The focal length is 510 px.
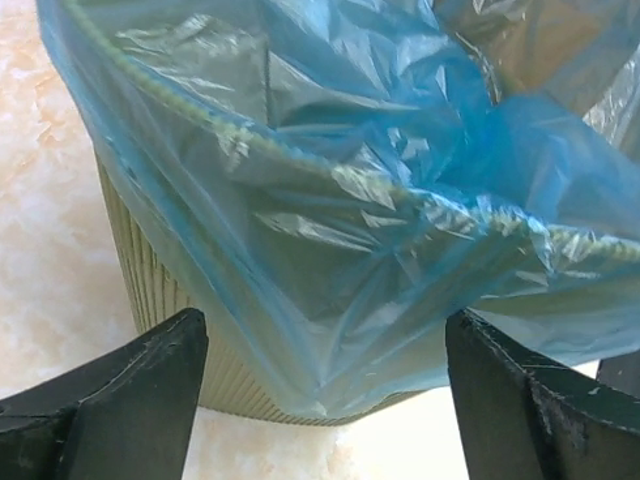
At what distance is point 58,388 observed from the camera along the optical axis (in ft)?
0.28

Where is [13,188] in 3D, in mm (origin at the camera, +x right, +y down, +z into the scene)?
(-246, -41, 408)

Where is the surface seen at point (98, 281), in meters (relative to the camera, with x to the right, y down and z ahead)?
(-0.169, 0.032, 0.388)

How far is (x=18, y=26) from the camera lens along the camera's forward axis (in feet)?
1.63

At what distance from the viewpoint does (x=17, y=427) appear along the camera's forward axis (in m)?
0.06

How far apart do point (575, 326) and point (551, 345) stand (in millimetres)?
11

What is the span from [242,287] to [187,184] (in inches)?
1.32

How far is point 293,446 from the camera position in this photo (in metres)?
0.36

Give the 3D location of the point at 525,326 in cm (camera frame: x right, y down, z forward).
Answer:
(5.8, 2.5, 14.4)

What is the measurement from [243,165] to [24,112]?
1.398 ft

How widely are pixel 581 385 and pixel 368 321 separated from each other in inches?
2.41

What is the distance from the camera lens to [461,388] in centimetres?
12.9

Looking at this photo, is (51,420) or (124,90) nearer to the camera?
(51,420)

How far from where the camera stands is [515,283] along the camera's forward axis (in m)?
0.13

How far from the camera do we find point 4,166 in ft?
1.36

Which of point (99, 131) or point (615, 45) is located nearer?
point (99, 131)

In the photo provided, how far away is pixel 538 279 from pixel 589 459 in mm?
66

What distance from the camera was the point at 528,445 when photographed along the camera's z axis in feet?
0.28

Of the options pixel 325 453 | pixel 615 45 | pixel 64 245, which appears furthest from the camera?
pixel 64 245

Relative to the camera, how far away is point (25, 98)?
17.94 inches

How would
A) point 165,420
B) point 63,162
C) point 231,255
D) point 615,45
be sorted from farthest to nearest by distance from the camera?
point 63,162 > point 615,45 > point 231,255 > point 165,420

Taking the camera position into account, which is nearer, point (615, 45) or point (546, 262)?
point (546, 262)

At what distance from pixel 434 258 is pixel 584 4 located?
21.2 cm
